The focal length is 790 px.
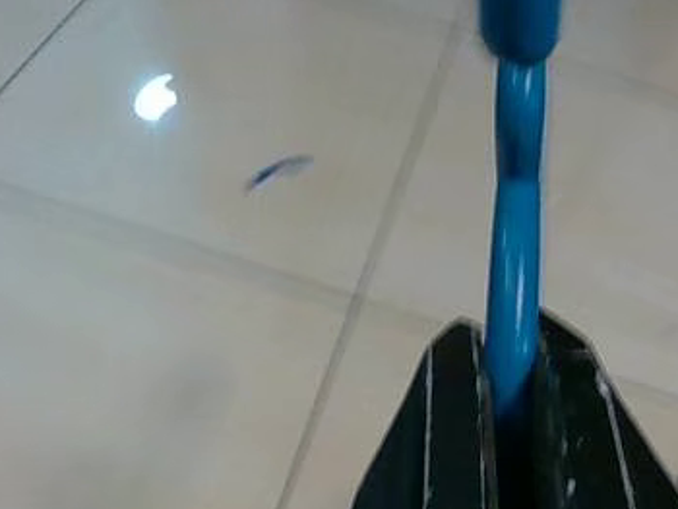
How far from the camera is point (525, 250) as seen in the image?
0.320ft

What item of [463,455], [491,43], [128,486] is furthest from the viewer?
[128,486]

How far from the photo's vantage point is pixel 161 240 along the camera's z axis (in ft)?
3.267

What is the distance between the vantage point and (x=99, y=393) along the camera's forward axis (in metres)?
0.892

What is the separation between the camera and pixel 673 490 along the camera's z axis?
0.071 meters

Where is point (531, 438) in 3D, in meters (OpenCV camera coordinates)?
(0.020, 0.019, 0.083)

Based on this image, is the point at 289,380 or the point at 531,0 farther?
the point at 289,380

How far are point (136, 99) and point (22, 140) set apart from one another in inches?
6.00

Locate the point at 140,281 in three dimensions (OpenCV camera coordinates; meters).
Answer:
(-0.228, 0.031, 0.964)

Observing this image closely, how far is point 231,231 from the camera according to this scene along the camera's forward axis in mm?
1009

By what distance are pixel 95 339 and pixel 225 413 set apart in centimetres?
16.9

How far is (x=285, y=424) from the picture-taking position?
0.882 m

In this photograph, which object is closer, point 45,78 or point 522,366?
point 522,366

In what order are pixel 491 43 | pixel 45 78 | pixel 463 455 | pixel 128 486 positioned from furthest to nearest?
1. pixel 45 78
2. pixel 128 486
3. pixel 491 43
4. pixel 463 455

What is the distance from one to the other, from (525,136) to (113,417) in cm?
84.4

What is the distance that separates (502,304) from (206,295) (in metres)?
0.883

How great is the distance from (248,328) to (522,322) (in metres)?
0.861

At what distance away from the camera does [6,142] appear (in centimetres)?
106.8

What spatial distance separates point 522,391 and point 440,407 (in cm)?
1.1

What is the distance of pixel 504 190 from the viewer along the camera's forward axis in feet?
0.341

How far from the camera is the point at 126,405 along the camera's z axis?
2.911 ft

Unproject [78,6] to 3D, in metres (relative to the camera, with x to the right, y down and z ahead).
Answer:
(-0.382, -0.368, 1.219)

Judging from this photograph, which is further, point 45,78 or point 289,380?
point 45,78
